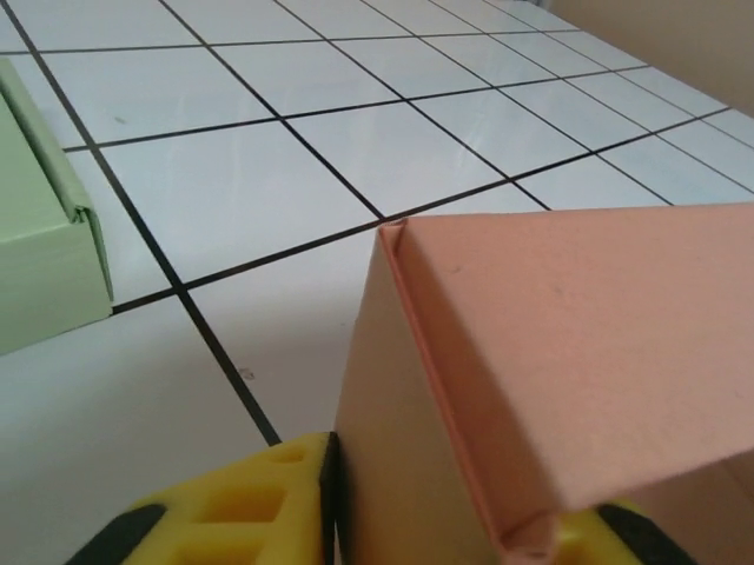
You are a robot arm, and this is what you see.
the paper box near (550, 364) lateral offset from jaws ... right 2.0 centimetres
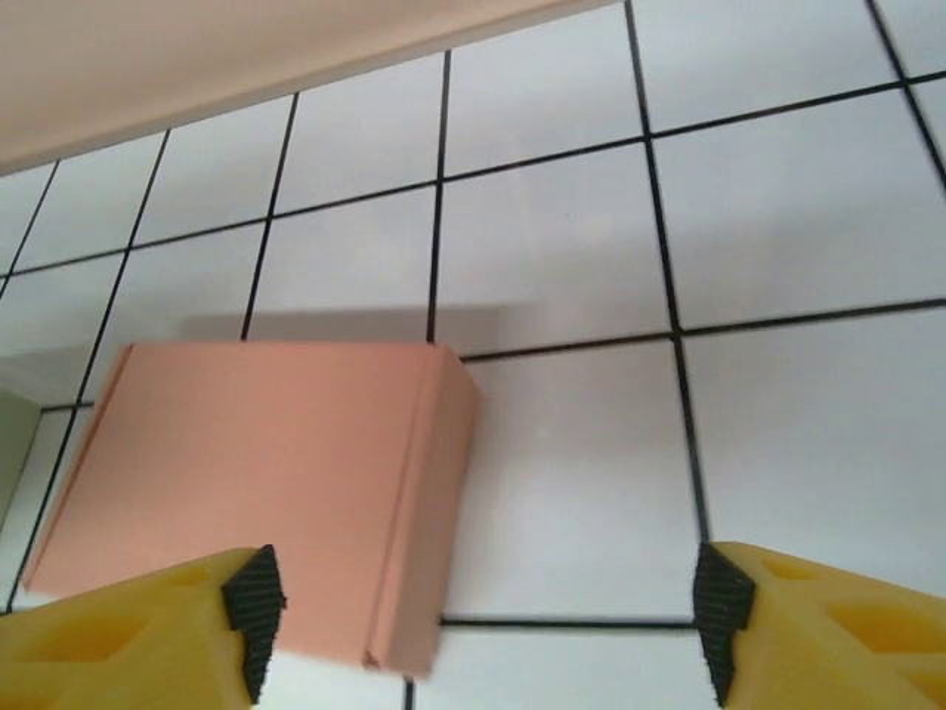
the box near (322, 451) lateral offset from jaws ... left 5.3 centimetres
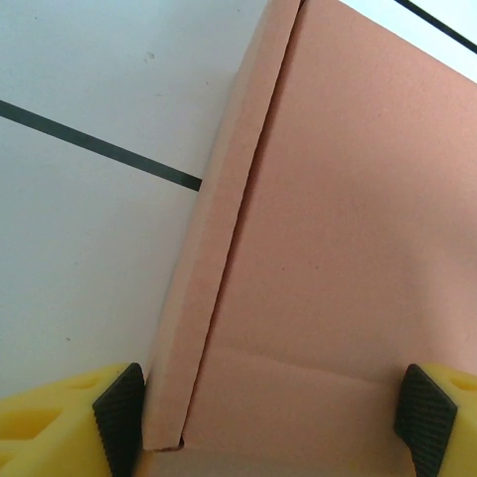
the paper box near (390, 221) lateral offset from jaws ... right 2.6 centimetres
